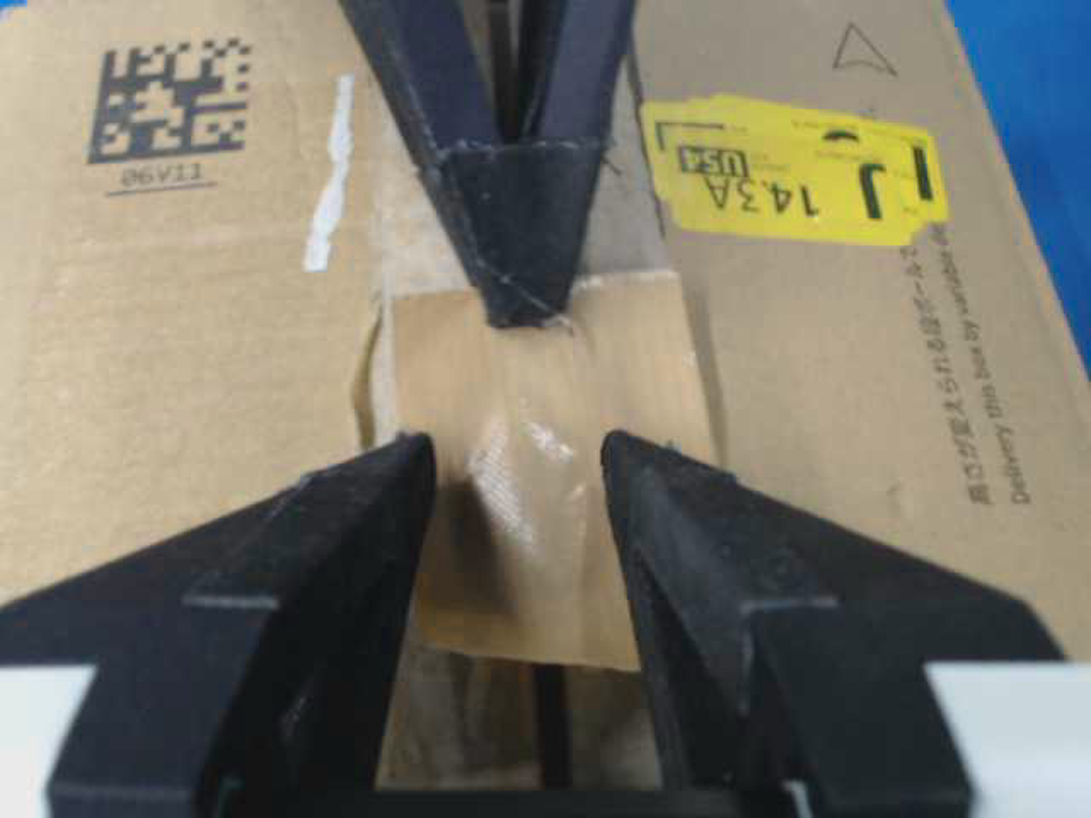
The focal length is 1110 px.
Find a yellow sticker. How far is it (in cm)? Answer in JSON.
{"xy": [793, 171], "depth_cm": 21.0}
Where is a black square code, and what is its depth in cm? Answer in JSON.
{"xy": [167, 99], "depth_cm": 22.3}
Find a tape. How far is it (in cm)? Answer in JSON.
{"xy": [517, 452], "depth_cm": 16.5}
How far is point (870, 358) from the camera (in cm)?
18.7
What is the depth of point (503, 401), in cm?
16.9
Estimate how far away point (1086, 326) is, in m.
0.32
